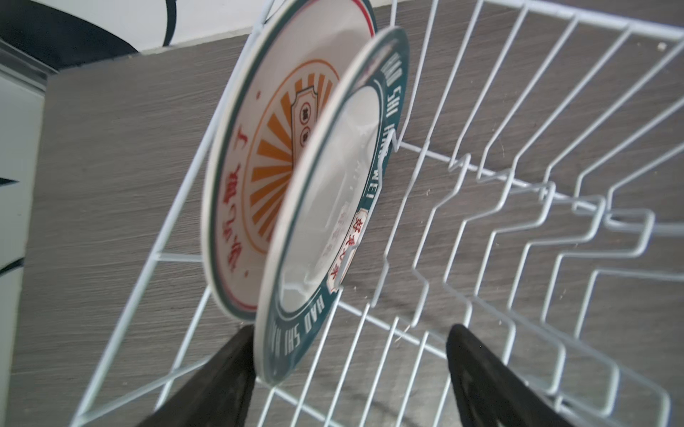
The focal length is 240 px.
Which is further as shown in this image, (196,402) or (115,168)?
(115,168)

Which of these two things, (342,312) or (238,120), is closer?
(238,120)

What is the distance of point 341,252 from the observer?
207mm

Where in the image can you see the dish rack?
(459, 168)

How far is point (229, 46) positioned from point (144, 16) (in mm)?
124

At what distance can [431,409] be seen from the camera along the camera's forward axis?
201 millimetres

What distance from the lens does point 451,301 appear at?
21.3 centimetres

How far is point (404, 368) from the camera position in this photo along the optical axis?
0.683ft

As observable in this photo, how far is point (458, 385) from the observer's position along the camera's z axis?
72mm

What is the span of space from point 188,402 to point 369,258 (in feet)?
0.574

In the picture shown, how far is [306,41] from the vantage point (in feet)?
0.311

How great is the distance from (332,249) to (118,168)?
292mm

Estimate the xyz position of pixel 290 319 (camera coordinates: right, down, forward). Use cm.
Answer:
(-3.1, 5.7, 12.8)

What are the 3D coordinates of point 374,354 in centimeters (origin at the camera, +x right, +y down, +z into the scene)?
(2.3, 12.4, 21.3)

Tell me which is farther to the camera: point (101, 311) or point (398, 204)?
point (101, 311)

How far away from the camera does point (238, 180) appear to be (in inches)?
3.30

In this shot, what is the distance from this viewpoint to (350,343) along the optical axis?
21.7cm

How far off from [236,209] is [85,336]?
320 mm
